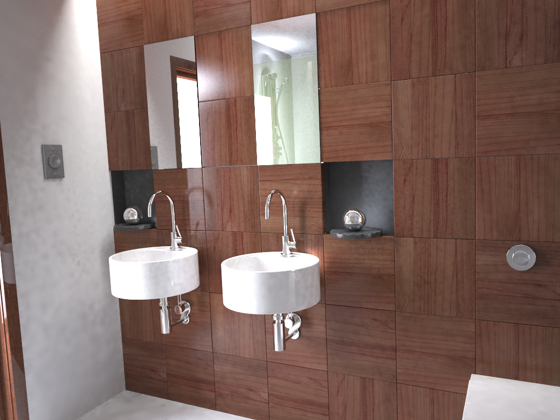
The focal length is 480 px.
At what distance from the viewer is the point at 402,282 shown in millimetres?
2026

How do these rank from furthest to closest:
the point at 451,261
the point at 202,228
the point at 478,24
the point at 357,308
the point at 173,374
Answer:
the point at 173,374
the point at 202,228
the point at 357,308
the point at 451,261
the point at 478,24

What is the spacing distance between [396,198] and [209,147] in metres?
0.95

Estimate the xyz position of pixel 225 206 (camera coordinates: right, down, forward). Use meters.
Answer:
(-0.27, -0.01, 2.37)

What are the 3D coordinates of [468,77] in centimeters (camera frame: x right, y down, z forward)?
(71, -50, 183)

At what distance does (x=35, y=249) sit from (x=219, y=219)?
0.87 metres

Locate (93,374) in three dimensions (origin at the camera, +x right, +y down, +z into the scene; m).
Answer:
(-1.00, 0.88, 2.60)

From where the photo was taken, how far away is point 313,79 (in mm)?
2097

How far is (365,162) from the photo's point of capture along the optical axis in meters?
2.16

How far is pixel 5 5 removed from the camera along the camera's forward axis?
2.15 meters

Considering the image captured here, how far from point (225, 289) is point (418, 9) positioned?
1341mm

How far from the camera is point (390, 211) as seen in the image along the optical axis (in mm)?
2133

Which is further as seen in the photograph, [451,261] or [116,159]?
[116,159]

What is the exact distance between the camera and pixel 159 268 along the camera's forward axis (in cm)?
215

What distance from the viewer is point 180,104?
7.95 feet

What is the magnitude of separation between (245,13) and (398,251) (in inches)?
49.8

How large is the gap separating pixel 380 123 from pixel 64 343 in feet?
6.13

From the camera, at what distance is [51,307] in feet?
7.76

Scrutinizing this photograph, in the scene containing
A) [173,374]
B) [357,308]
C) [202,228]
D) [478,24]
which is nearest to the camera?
[478,24]

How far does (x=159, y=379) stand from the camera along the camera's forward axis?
2691mm

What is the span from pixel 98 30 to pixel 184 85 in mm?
647

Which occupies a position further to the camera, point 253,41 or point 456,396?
point 253,41

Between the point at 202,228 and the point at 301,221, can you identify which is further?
the point at 202,228
